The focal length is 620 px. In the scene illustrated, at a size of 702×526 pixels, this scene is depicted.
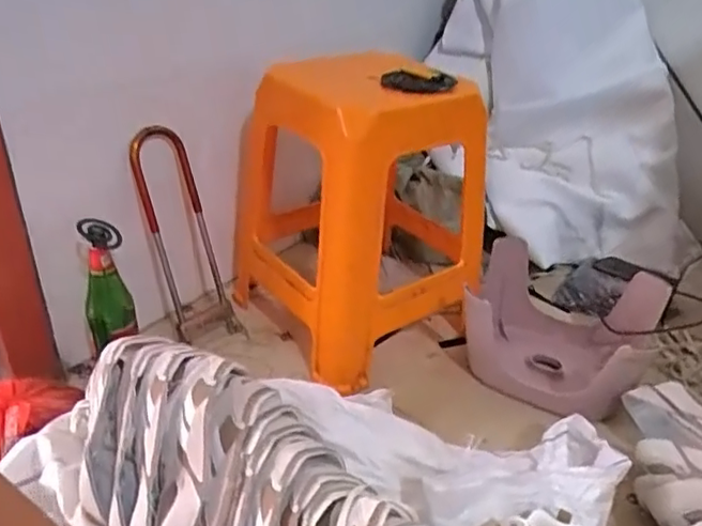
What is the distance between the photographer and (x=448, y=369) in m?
1.10

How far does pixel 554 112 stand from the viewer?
56.82 inches

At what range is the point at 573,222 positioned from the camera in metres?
1.35

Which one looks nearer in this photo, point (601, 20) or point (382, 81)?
point (382, 81)

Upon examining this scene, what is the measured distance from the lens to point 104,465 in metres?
0.71

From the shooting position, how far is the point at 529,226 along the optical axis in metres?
1.35

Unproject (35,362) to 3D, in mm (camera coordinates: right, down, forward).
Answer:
(-523, 166, 1030)

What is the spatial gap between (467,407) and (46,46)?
30.86 inches

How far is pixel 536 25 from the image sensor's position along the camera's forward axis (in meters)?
1.37

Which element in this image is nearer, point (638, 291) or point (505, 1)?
point (638, 291)

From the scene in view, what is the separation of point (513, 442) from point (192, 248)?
610mm

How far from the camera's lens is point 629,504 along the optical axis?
2.765 feet

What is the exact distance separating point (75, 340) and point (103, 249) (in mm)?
235

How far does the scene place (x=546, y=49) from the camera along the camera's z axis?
4.599ft

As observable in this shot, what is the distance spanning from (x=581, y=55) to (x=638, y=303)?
62.4 cm

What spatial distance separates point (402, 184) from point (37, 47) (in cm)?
86.0

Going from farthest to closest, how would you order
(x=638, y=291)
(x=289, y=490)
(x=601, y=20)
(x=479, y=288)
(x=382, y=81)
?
(x=601, y=20)
(x=479, y=288)
(x=638, y=291)
(x=382, y=81)
(x=289, y=490)

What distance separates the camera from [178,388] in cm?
67.0

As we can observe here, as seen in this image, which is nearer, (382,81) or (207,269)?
(382,81)

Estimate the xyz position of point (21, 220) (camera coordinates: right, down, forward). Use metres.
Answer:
(-0.460, -0.059, 0.868)

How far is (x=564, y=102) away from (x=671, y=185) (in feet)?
0.98

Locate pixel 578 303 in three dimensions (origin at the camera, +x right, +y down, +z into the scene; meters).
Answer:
(0.435, 0.077, 1.187)

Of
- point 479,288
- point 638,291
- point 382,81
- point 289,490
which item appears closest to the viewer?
point 289,490
